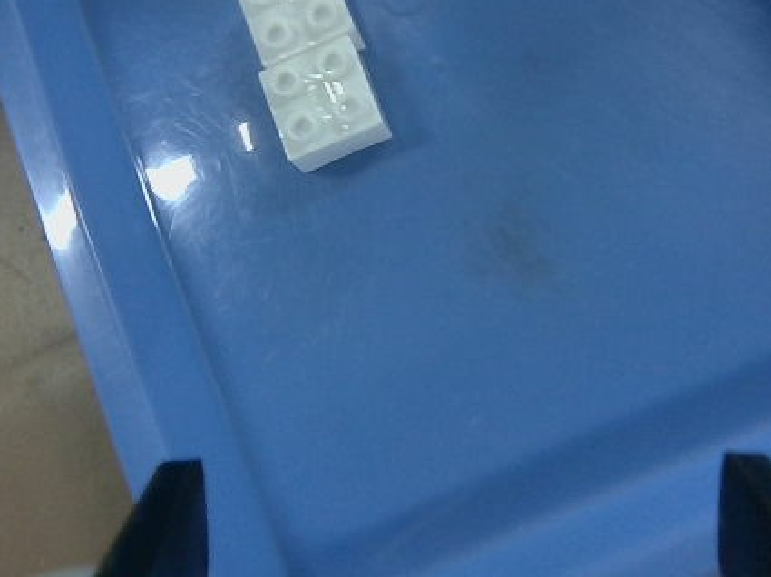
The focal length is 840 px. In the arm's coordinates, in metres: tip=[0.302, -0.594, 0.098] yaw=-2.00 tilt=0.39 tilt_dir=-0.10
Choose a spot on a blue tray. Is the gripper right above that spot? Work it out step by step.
Blue tray: pixel (655, 233)
Where the gripper would land: (482, 444)
Error right in the image ≈ 0.056 m
Error up in the image ≈ 0.062 m
Image right, in the arm's axes = (cos(yaw), sin(yaw)) = (cos(-2.00), sin(-2.00)) = (-0.416, -0.909)
Image up, in the arm's axes = (-sin(yaw), cos(yaw)) = (0.909, -0.416)
Move = error right × image right + error up × image up = 0.056 × (-0.416, -0.909) + 0.062 × (0.909, -0.416) = (0.033, -0.077) m
Goal = tip + move = (0.302, -0.594) + (0.033, -0.077) = (0.335, -0.671) m
Distance to move = √(0.033² + (-0.077)²) = 0.084 m
Lined up (within 0.02 m)? 0.084 ≥ 0.02, so no
